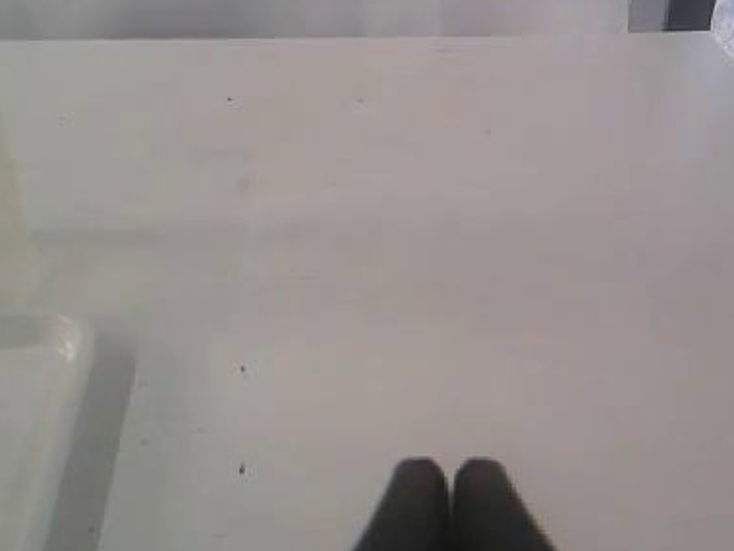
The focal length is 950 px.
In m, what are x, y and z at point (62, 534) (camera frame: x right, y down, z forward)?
(-0.105, 0.090, 0.338)

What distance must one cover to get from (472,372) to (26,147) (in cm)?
34.3

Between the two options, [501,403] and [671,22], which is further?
[671,22]

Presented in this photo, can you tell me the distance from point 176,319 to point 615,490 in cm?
21.3

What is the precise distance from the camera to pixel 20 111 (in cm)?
65.4

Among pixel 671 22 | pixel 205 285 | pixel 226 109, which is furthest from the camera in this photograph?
pixel 671 22

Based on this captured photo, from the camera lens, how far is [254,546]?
0.331 metres

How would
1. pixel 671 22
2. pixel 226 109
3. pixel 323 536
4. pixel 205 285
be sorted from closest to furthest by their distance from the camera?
pixel 323 536
pixel 205 285
pixel 226 109
pixel 671 22

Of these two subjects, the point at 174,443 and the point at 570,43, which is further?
the point at 570,43

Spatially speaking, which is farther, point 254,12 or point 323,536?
point 254,12

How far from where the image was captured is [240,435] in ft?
1.242

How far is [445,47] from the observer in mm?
758

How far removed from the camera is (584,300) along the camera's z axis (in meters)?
0.454

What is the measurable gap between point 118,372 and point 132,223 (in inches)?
5.17

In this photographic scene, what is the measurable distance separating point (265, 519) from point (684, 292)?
0.237m

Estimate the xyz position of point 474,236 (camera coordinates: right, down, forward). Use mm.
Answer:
(57, -21, 507)

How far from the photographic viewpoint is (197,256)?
0.494 m

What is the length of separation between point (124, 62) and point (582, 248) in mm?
402

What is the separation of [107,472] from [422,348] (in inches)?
5.59

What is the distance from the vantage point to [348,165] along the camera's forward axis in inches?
22.93

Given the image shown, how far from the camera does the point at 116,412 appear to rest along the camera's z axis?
1.288ft

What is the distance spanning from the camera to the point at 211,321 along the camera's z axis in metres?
0.445

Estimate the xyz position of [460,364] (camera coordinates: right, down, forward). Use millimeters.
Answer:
(41, 39, 414)
